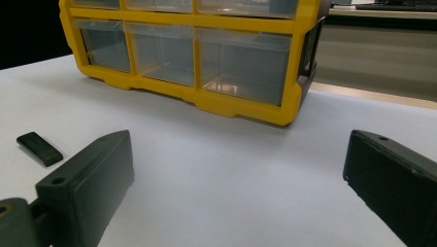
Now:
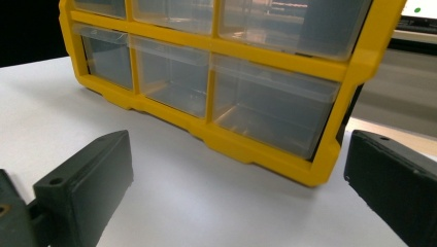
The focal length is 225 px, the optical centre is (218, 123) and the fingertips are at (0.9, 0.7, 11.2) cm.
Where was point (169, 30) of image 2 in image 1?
[157, 13]
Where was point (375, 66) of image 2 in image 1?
[313, 17]
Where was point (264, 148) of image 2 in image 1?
[244, 101]
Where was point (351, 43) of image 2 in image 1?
[295, 2]
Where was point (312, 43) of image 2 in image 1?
[269, 8]
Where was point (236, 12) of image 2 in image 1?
out of view
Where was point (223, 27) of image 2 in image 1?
[201, 5]
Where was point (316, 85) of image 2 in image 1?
[274, 39]
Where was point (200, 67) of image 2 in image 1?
[186, 40]
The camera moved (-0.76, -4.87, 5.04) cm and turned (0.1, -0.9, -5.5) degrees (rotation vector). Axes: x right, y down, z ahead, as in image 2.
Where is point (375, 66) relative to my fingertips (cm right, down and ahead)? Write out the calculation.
Match in image 1: (313, 17)
Lens distortion: small
Corrected for the turn = (313, 17) rotated by (-0.1, 0.9, 5.5) degrees = (327, 27)
Disparity in x = 327 - 375 = -48 px
Pixels from centre = 327 - 218 = 109 px
Depth = (focal length * move right - pixels from centre * move ahead) / disparity = (225 * (-0.76) - 109 * 5.04) / (-48) = (-171 - 549.36) / (-48) = -720.36 / (-48) = 15.0 cm
Right of the camera = (x - centre x) * depth / focal length = (375 - 218) * 15.0 / 225 = 10.5 cm
Down from the camera = (y - centre y) * depth / focal length = (66 - 123) * 15.0 / 225 = -3.8 cm
From the fingertips = (right, down, depth) - fingertips = (10.5, -3.8, 15.0) - (0.9, 0.7, 11.2) = (9.6, -4.5, 3.8) cm
Between the fingers? no
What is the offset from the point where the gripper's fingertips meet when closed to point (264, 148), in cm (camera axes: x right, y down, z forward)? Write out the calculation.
Match in image 1: (244, 101)
Lens distortion: small
Corrected for the turn = (244, 101) rotated by (-0.1, 0.9, 5.5) degrees = (250, 104)
Disparity in y = 104 - 148 = -44 px
Pixels from centre = 104 - 123 = -19 px
Depth = (focal length * move down - pixels from centre * move ahead) / disparity = (225 * (-4.87) - (-19) * 5.04) / (-44) = (-1095.75 - (-95.76)) / (-44) = -999.99 / (-44) = 22.7 cm
Right of the camera = (x - centre x) * depth / focal length = (264 - 218) * 22.7 / 225 = 4.6 cm
Down from the camera = (y - centre y) * depth / focal length = (148 - 123) * 22.7 / 225 = 2.5 cm
From the fingertips = (right, down, depth) - fingertips = (4.6, 2.5, 22.7) - (0.9, 0.7, 11.2) = (3.7, 1.8, 11.5) cm
Between the fingers? no
